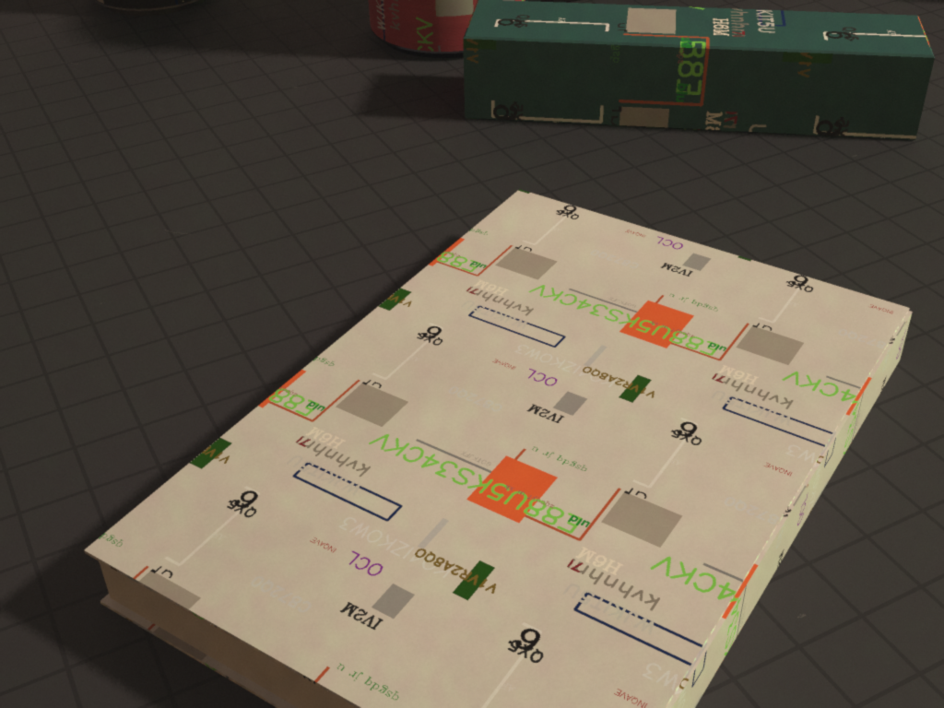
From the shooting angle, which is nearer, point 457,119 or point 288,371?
point 288,371

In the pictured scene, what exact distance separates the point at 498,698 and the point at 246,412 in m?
0.138

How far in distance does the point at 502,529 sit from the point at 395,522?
26 mm

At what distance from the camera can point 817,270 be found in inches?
15.93

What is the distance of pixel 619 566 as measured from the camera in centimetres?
27.5

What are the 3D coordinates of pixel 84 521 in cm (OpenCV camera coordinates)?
(-10.3, 4.5, 31.7)

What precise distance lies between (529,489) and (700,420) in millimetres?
53

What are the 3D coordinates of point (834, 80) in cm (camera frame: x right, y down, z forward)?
(14.2, -10.7, 46.5)

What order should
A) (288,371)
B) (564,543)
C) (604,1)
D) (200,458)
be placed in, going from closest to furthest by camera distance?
(564,543) < (200,458) < (288,371) < (604,1)

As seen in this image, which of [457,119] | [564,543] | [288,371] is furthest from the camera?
[457,119]

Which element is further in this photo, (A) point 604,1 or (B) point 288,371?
(A) point 604,1

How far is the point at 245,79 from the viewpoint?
53.4cm

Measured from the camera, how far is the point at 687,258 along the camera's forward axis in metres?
0.377

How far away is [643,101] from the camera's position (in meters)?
0.482

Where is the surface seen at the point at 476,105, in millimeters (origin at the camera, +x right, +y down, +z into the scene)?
(2, -103, 494)

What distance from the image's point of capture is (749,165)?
463 millimetres

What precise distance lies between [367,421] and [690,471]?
86mm

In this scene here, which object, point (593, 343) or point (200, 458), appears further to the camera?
point (593, 343)

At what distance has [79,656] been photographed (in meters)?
0.282

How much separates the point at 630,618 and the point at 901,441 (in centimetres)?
11.8

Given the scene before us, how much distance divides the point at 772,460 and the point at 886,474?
0.044 m

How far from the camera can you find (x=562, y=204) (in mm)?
405

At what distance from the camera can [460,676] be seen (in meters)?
0.252
